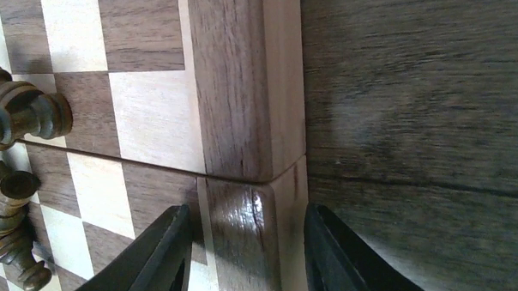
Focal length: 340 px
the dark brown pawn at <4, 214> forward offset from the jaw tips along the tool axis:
3.3 centimetres
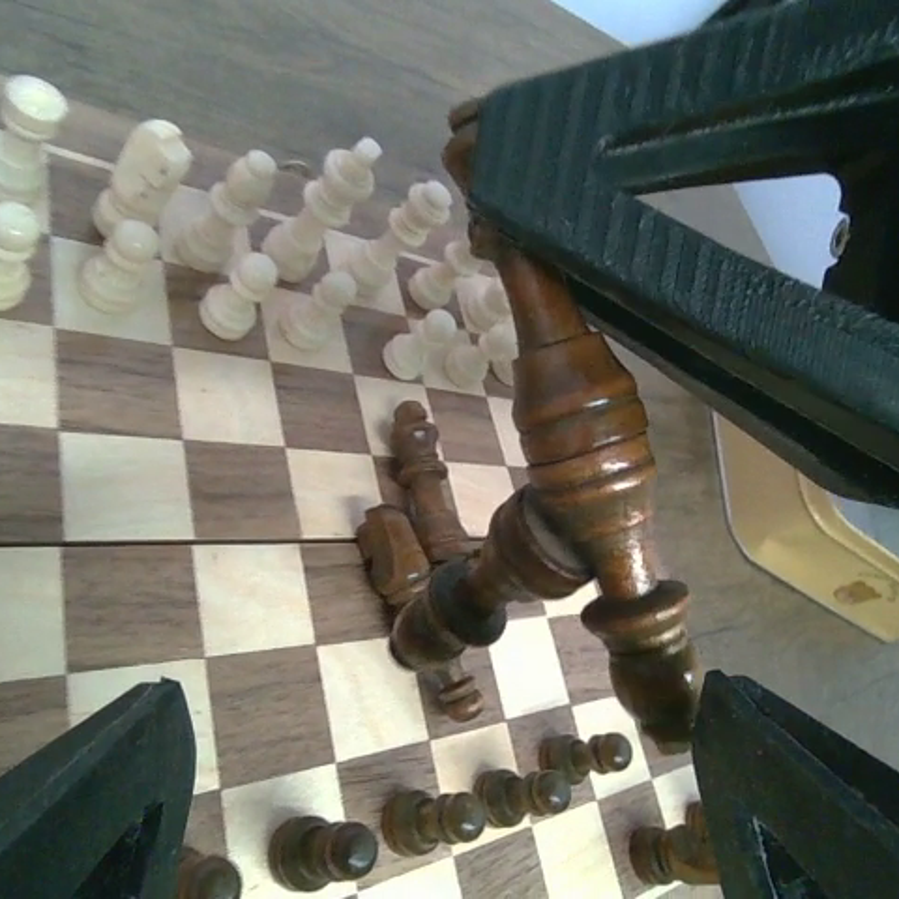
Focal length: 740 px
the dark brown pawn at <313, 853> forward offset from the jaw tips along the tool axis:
3.5 centimetres
